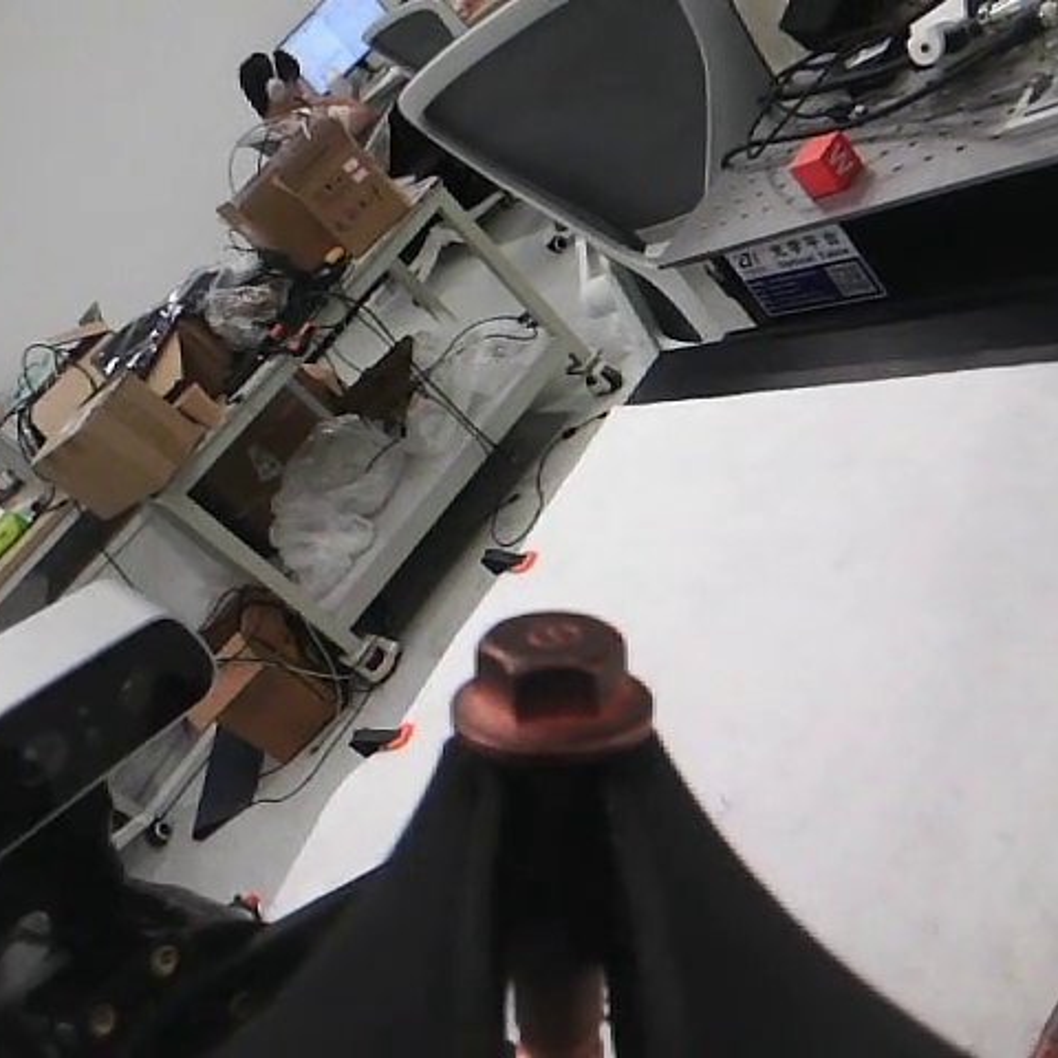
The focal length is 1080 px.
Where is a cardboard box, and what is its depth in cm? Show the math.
Pixel: (320, 197)
Edges: (276, 247), (368, 155)
Size in the image = √((368 - 276)² + (247 - 155)²) = 130 px
True size ≈ 26.5 cm
Distance from the camera = focal length · true size / size in the image = 1080 · 26.5 / 130 = 220.2 cm
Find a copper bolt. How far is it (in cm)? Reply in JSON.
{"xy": [549, 693], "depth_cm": 9.9}
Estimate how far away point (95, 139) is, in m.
3.27
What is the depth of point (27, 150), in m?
3.21
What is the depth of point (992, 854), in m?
0.42
